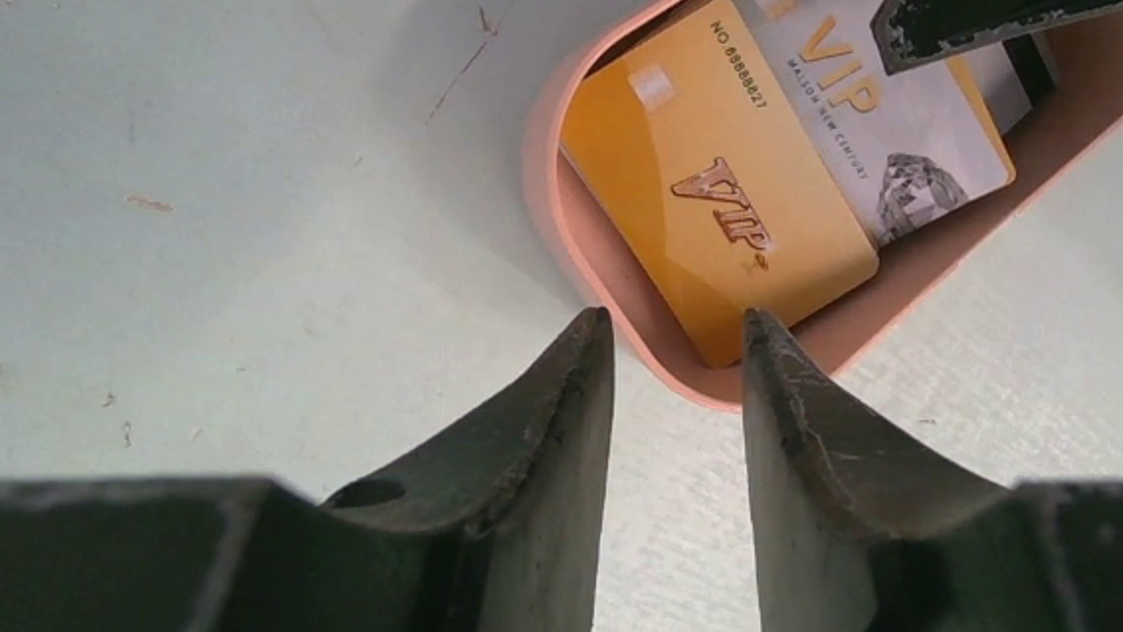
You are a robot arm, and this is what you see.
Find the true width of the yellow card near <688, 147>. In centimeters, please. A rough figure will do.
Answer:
5 cm
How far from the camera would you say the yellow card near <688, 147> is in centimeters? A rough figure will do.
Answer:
22 cm
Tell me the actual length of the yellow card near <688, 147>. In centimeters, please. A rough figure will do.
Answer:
8 cm
